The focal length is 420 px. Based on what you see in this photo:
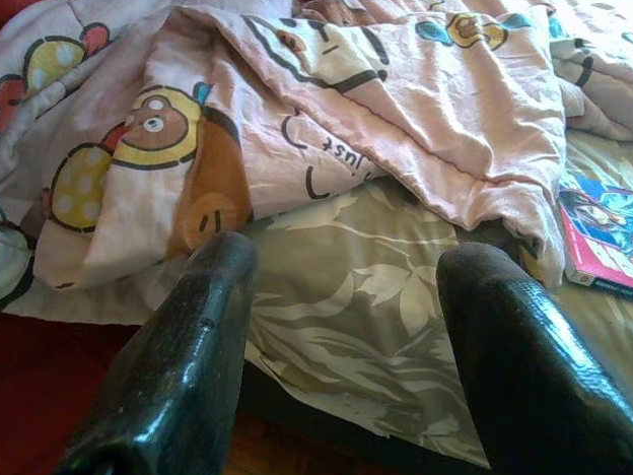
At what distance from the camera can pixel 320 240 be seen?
34.3cm

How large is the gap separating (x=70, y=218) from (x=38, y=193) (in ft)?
0.182

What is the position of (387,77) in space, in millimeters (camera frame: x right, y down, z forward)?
(69, -158, 409)

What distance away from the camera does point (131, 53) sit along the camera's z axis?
351mm

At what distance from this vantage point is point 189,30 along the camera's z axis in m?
0.364

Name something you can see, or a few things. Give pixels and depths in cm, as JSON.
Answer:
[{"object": "pink blanket", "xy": [328, 145], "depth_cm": 34.2}]

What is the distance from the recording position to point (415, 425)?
17.61 inches

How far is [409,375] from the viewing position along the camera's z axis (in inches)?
15.14

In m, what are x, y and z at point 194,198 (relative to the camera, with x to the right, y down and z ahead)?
(-0.088, -0.027, 0.296)

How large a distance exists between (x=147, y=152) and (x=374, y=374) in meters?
0.278

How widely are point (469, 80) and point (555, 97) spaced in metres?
0.088

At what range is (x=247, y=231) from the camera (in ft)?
1.121

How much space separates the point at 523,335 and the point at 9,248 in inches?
14.04

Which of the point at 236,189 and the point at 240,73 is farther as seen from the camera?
the point at 240,73

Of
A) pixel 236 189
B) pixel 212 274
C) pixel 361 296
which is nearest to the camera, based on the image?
pixel 212 274

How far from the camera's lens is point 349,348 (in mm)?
379

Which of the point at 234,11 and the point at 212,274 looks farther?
the point at 234,11

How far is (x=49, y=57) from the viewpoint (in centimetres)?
32.5
